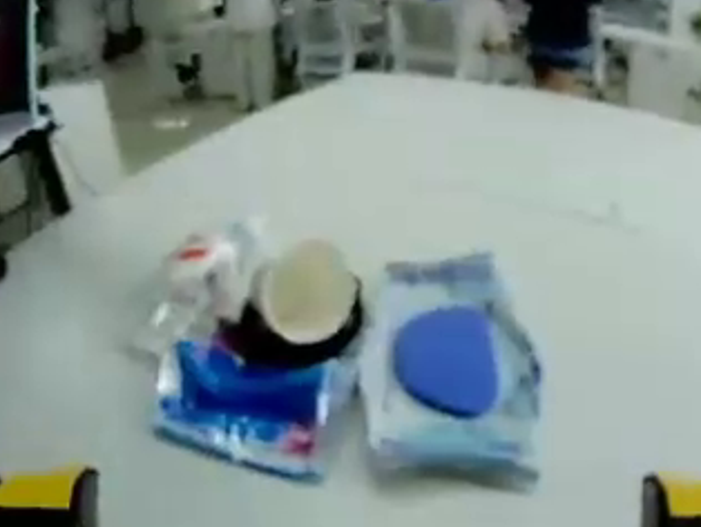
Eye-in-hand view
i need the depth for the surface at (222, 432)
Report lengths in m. 0.297 m
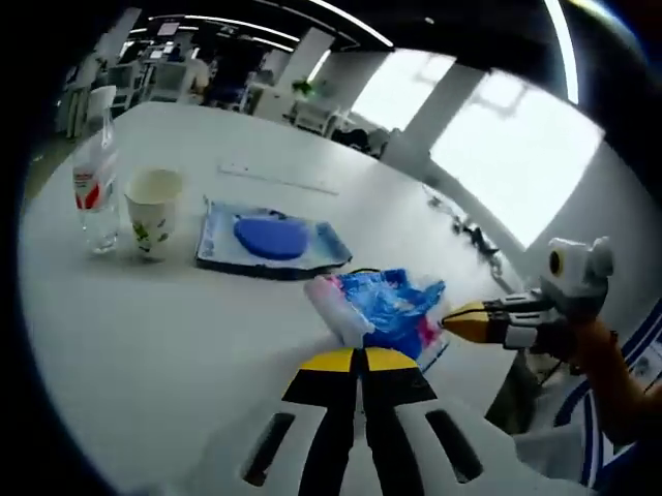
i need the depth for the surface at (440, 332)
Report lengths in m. 0.211 m
